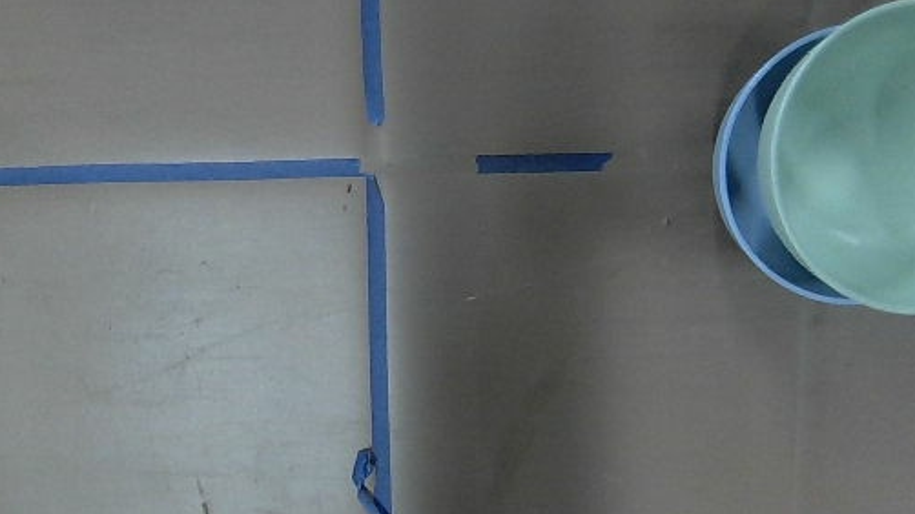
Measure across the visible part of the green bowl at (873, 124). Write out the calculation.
Physical size ≈ 13.7 cm
Edge pixels: (872, 10), (872, 307)
Size in pixels = 307 - 10 = 297 px
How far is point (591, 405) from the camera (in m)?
0.477
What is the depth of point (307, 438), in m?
0.479
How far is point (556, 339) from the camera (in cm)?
47.3
